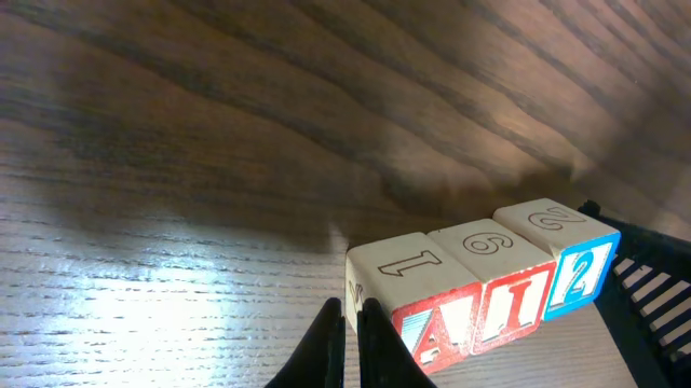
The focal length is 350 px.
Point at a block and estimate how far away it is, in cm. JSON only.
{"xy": [572, 236], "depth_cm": 11.5}
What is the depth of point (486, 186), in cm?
12.7
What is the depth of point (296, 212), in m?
0.100
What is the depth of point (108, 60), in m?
0.070
